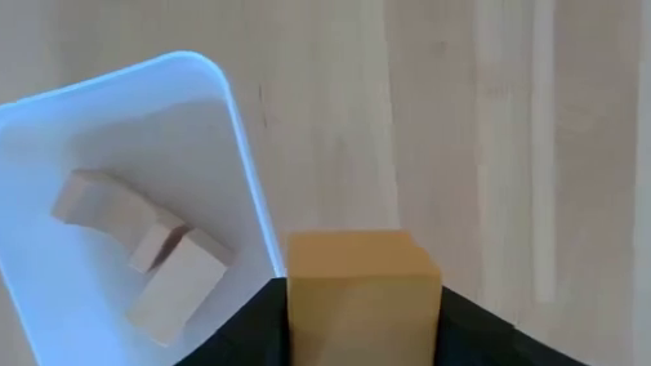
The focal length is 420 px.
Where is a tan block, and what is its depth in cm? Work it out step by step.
Pixel: (359, 331)
Edge pixels: (289, 321), (438, 319)
Apparent size = √((438 − 289)² + (321 − 319)²) = 149 px
True size ≈ 2.9 cm
Depth = focal length × true size / apparent size = 420 × 2.9 / 149 = 8.2 cm
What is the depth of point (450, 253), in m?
0.26
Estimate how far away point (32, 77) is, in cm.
24.3
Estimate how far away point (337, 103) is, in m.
0.24
